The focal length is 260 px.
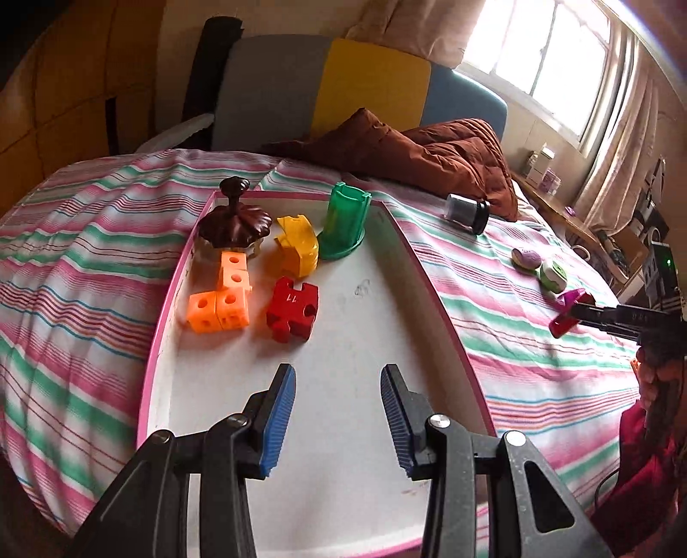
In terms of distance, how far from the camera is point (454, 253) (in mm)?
309

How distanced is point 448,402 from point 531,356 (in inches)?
5.52

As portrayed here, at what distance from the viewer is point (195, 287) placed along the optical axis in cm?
18.6

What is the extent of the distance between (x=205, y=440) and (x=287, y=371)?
5.0 centimetres

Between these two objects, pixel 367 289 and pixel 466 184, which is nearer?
pixel 367 289

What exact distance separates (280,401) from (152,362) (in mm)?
81

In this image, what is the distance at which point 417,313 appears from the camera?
0.205 m

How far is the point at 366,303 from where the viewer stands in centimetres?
21.0

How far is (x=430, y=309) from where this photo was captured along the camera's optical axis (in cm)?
19.3

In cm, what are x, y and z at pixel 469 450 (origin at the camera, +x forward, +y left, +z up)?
(5.9, -3.7, -4.3)

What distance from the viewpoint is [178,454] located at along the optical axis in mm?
61

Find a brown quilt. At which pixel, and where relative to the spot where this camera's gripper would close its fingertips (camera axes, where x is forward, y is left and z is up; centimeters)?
(430, 159), offset (25.3, -15.6, 27.2)

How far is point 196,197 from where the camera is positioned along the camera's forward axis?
279 mm

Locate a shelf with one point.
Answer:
(556,205)

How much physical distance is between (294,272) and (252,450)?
0.502 ft

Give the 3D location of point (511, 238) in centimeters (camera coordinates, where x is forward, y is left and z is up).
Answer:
(41.7, -33.1, 11.8)

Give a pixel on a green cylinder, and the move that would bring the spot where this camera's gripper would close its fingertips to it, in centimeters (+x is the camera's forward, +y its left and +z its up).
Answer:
(346, 219), offset (9.6, -0.7, 10.6)

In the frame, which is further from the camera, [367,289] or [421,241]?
[421,241]

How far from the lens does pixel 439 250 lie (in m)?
0.295

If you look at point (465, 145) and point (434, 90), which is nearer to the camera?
point (465, 145)
